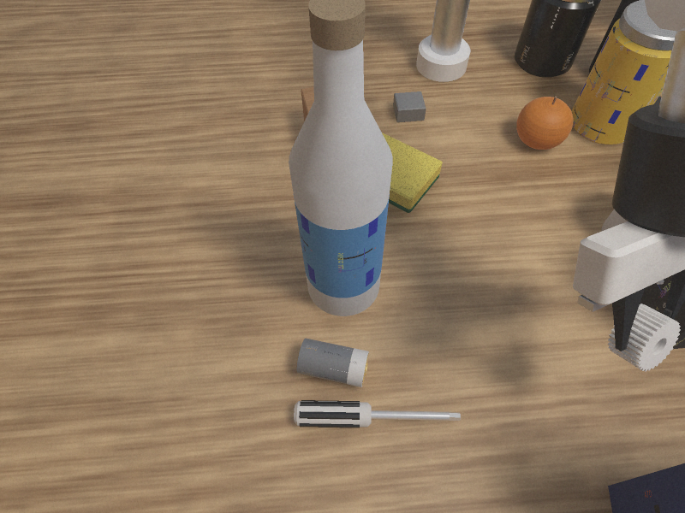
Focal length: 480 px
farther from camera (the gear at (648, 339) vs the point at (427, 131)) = The point at (427, 131).
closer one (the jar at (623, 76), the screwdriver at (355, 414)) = The screwdriver.
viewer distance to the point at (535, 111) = 56.7 cm.
